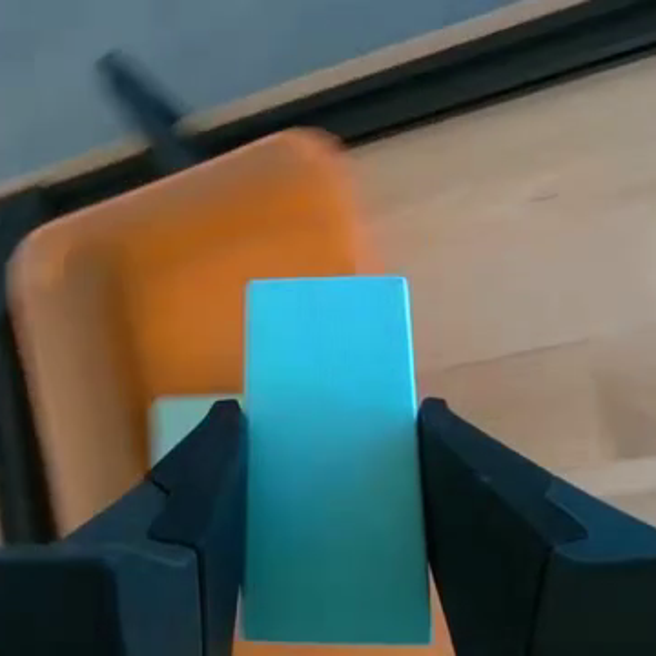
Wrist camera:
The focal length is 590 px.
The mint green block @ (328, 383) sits 1.6 centimeters from the gripper's fingertips.
